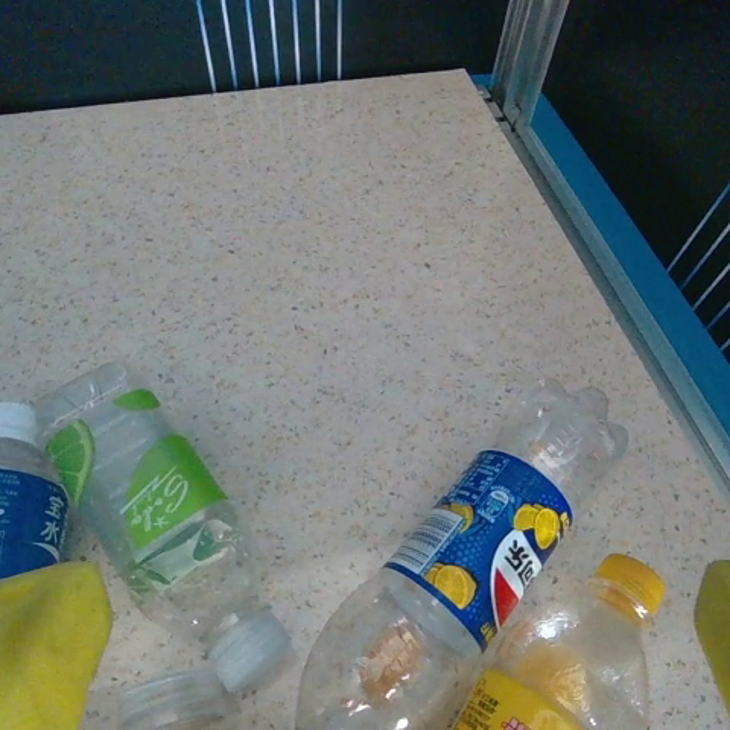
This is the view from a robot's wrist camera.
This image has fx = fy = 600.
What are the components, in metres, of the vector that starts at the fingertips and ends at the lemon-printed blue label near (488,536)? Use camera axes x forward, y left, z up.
(0.166, -0.041, -0.037)
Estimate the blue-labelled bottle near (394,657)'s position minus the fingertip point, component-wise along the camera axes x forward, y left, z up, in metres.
(0.149, 0.000, -0.082)
